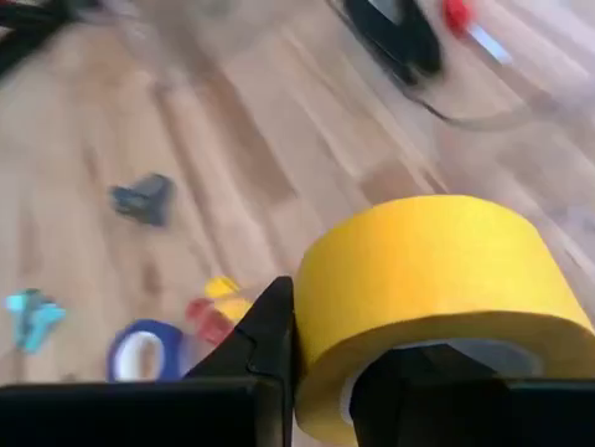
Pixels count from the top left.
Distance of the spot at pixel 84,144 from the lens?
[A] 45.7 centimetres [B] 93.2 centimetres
[A]

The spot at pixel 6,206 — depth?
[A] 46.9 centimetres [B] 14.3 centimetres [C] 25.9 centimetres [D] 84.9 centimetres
[A]

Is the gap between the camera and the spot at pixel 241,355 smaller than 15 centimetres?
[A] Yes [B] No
[A]

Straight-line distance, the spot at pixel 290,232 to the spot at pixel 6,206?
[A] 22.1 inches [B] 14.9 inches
[B]

